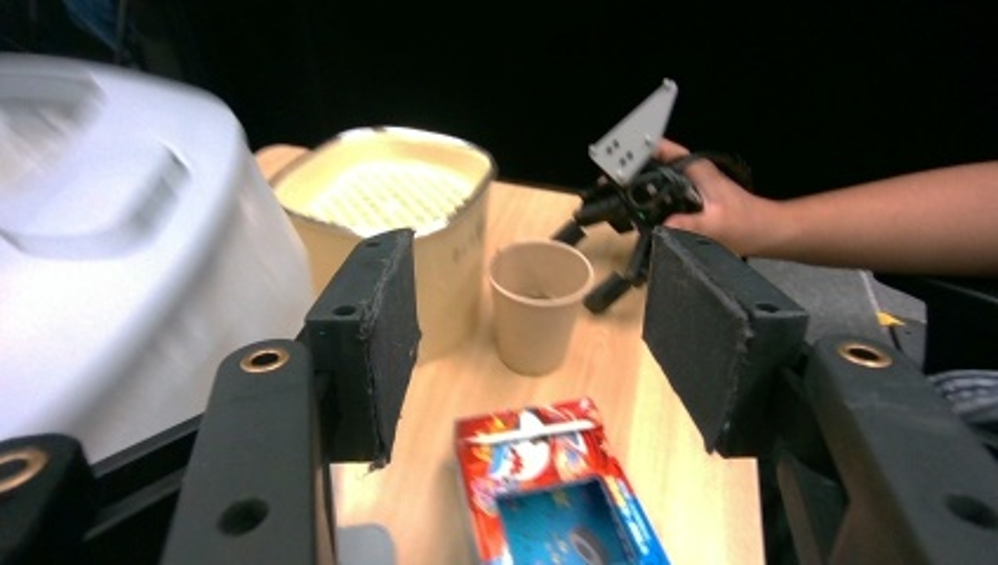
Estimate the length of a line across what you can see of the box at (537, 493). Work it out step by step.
Actual size ≈ 9.1 cm
Edge pixels: (467, 505), (627, 480)
Size in pixels = √((627 - 467)² + (505 - 480)²) = 162 px
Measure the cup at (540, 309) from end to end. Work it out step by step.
Actual size ≈ 9.8 cm
Edge pixels: (540, 241), (540, 373)
Size in pixels = 373 - 241 = 132 px
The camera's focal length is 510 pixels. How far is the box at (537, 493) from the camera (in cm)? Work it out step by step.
Depth = focal length × actual size / size in pixels = 510 × 9.1 / 162 = 28.6 cm
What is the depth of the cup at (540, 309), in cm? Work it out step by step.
Depth = focal length × actual size / size in pixels = 510 × 9.8 / 132 = 37.9 cm
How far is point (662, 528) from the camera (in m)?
0.30
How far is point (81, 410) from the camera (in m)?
0.07
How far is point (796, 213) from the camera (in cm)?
43.0
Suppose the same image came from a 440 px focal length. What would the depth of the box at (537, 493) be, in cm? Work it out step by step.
Depth = focal length × actual size / size in pixels = 440 × 9.1 / 162 = 24.7 cm
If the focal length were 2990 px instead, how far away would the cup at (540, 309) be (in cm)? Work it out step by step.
Depth = focal length × actual size / size in pixels = 2990 × 9.8 / 132 = 222.0 cm
